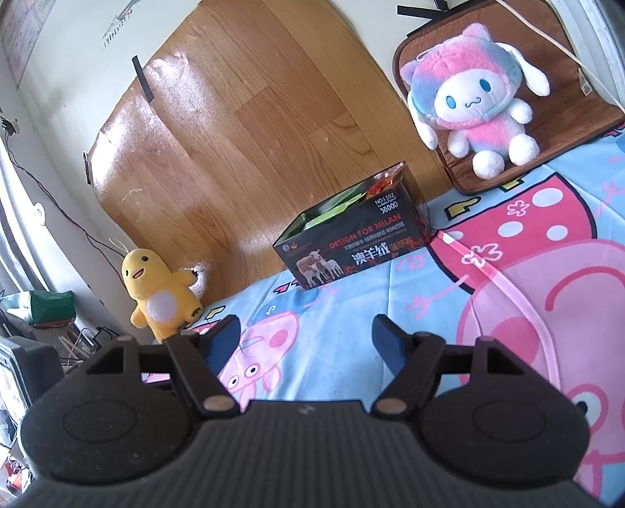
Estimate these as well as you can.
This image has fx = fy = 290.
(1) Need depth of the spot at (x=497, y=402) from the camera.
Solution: 4.9 cm.
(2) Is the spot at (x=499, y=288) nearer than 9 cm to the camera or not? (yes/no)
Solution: No.
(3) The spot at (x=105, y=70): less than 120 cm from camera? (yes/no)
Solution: Yes.
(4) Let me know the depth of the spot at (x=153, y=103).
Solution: 50.6 cm.
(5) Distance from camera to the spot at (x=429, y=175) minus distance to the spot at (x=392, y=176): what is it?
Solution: 9.7 cm.
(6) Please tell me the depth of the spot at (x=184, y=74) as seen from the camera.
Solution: 46.2 cm.
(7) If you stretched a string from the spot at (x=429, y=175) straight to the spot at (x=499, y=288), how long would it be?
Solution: 30.9 cm.
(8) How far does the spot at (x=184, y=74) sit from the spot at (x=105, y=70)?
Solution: 26.5 cm.
